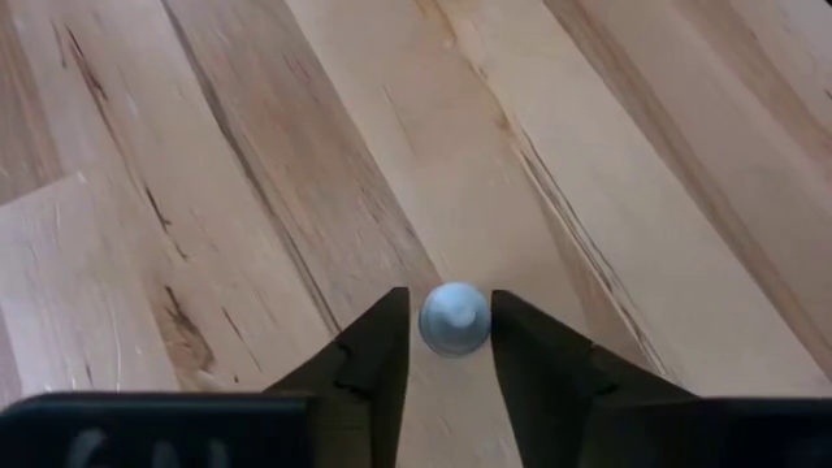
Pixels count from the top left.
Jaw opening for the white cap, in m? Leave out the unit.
0.016
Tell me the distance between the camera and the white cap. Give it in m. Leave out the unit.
0.093
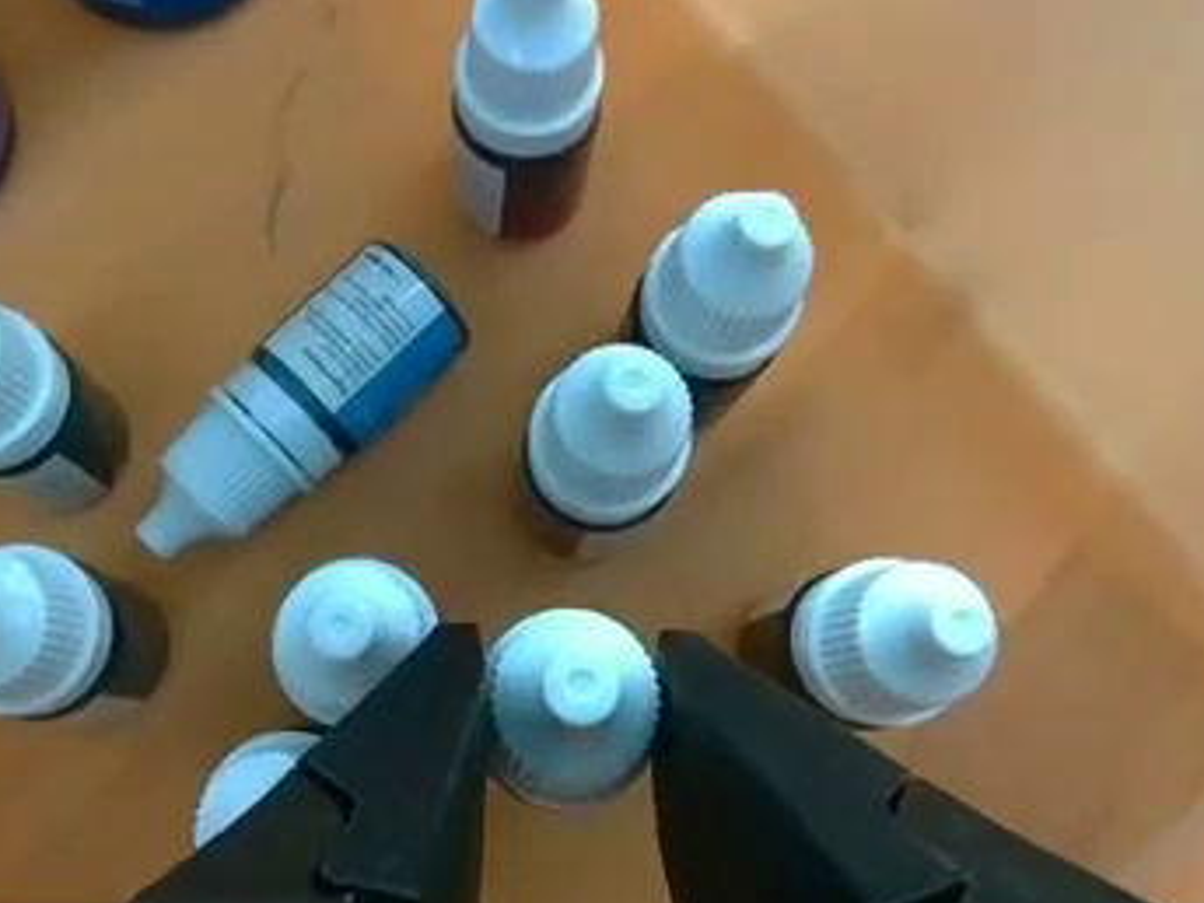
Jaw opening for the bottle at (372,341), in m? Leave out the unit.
0.017
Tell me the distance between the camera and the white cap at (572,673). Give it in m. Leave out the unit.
0.094
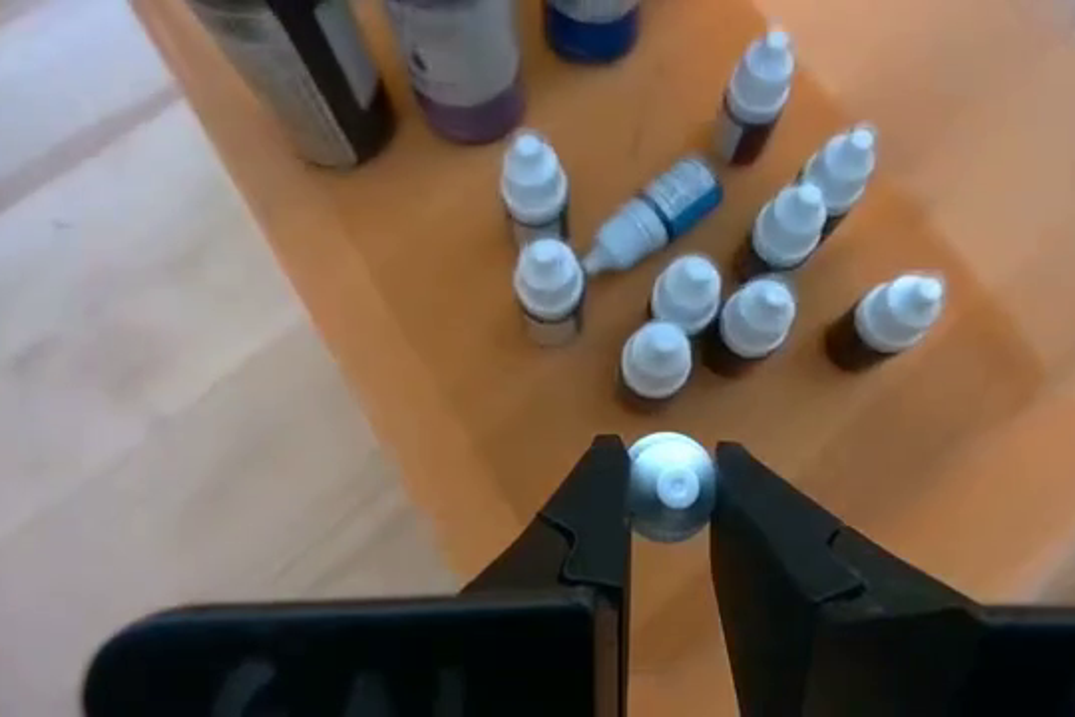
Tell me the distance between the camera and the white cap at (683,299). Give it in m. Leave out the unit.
0.163
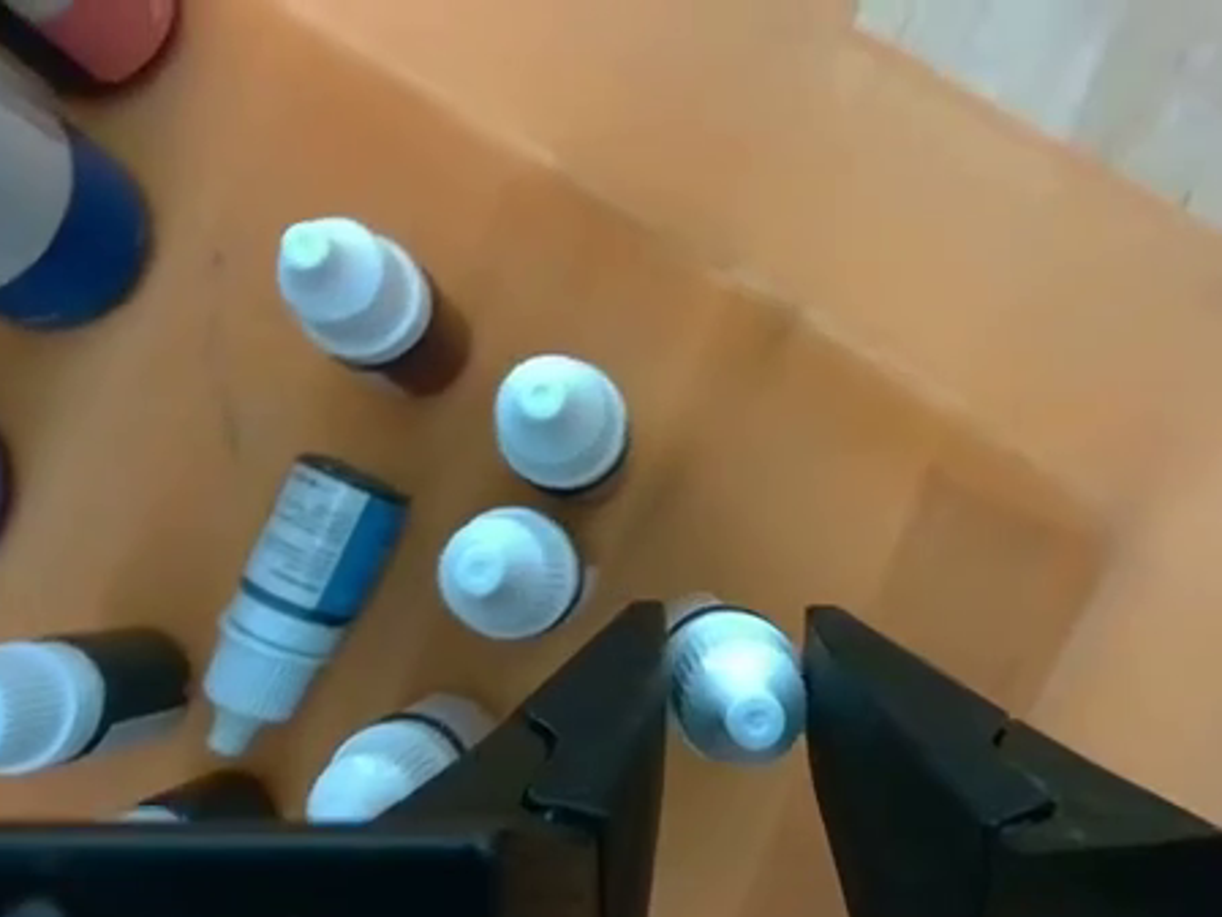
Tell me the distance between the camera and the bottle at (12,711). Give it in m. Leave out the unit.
0.111
